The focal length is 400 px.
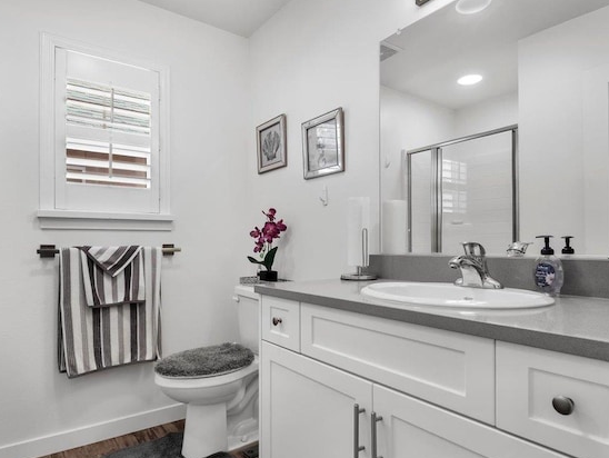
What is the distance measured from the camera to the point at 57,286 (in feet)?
6.53

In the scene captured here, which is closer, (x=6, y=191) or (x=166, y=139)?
(x=6, y=191)

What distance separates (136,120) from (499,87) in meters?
1.82

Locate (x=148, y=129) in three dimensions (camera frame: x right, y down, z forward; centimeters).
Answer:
(-90, -57, 229)

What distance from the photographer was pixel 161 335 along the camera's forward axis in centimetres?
226

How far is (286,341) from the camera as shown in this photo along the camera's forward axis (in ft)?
4.44

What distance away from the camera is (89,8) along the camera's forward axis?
7.03ft

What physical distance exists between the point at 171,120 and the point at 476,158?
1.72 metres

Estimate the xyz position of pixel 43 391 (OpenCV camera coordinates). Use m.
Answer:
(-1.31, 0.82, 1.93)

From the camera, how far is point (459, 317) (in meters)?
0.83

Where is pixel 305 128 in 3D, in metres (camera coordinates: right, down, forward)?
(0.00, -0.54, 2.18)

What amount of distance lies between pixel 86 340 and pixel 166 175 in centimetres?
100

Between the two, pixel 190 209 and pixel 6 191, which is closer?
pixel 6 191

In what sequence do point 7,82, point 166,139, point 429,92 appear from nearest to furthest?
point 429,92, point 7,82, point 166,139

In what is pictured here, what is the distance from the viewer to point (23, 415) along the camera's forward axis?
6.13 ft

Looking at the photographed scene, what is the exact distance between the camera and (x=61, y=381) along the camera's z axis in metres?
1.98

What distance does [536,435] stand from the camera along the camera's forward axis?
72 cm

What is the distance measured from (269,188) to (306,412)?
4.90 feet

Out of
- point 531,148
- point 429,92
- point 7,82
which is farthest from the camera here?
point 7,82

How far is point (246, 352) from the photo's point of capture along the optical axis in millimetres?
1993

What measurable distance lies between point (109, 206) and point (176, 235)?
0.40 metres

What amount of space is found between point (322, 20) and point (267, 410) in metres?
1.86
